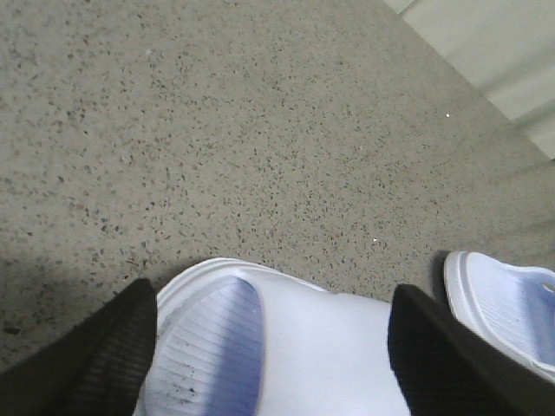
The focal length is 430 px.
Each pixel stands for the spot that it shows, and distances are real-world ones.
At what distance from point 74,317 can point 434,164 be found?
0.355 meters

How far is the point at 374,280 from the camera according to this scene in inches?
11.92

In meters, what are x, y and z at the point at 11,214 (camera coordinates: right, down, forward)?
(-0.108, 0.010, 0.175)

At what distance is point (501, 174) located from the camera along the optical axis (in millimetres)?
526

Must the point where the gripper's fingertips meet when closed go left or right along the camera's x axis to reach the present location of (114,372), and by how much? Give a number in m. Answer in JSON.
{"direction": "left", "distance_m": 0.032}

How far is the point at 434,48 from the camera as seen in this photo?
1.752 ft

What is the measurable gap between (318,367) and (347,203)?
150mm

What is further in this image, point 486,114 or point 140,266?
point 486,114

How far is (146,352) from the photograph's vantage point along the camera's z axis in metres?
0.103

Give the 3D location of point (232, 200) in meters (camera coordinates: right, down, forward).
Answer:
(-0.026, 0.006, 0.249)

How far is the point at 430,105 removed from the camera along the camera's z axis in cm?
46.9

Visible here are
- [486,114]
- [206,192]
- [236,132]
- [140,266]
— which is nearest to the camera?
[140,266]

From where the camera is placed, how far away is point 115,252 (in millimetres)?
195

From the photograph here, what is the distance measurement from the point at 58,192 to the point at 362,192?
0.706ft

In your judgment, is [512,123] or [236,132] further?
[512,123]

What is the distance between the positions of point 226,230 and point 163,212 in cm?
3.8

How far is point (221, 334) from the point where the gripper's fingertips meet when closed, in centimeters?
8.8

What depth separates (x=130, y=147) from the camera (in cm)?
21.9

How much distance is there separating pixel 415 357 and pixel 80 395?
7.0 cm

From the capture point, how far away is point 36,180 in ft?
0.608

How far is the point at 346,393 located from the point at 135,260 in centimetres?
11.2

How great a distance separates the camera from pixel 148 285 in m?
0.105

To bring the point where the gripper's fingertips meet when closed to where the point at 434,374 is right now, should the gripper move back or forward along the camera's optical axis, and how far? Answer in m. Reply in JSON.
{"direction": "back", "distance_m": 0.027}

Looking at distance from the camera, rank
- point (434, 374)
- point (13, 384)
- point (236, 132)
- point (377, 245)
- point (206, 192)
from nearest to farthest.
1. point (13, 384)
2. point (434, 374)
3. point (206, 192)
4. point (236, 132)
5. point (377, 245)

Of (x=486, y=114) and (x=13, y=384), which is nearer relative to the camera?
(x=13, y=384)

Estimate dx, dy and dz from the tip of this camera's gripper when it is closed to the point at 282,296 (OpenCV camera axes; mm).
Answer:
(2, 16, 82)

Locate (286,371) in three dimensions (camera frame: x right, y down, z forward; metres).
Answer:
(0.003, 0.074, 0.176)
